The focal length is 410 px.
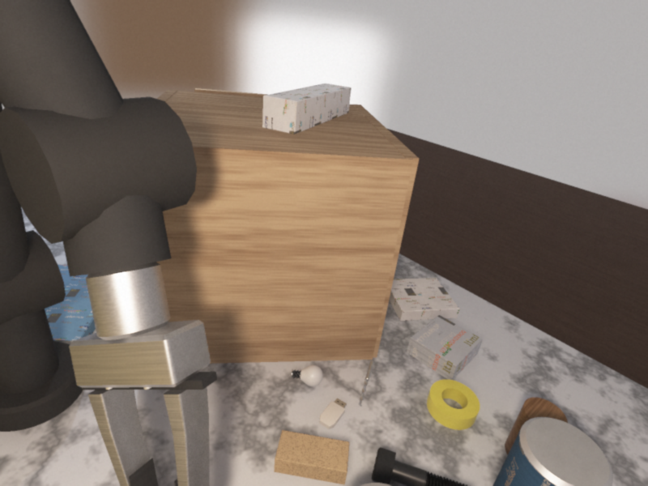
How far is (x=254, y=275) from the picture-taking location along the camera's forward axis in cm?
48.9

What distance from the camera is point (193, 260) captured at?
0.468m

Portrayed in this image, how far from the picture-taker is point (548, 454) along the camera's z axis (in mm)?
350

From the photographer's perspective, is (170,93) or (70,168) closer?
(70,168)

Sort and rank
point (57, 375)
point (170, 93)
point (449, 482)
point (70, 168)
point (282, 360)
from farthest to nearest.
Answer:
point (170, 93) > point (282, 360) > point (57, 375) > point (449, 482) > point (70, 168)

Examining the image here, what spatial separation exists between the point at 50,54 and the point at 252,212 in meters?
0.243

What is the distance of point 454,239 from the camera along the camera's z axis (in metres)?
2.852

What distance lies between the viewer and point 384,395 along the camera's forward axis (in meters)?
0.527

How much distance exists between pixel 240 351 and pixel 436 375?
27.0 cm

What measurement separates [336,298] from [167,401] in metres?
0.286

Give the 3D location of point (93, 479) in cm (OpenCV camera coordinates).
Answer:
(-22.6, 23.2, 40.2)

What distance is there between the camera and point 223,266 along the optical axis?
1.566ft

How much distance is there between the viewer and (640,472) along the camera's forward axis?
18.34 inches

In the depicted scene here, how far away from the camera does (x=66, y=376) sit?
1.520ft

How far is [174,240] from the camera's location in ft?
1.485

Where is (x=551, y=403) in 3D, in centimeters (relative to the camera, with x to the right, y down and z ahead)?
(25.2, 17.8, 45.4)

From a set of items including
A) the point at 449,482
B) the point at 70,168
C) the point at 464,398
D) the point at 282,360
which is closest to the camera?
the point at 70,168

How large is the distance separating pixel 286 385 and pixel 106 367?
29.1 cm

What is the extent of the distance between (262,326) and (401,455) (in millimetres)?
222

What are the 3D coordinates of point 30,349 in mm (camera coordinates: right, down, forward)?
(-305, 111, 426)

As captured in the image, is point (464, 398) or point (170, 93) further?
point (170, 93)

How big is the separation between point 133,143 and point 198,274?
247 millimetres

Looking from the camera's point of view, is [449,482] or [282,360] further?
[282,360]
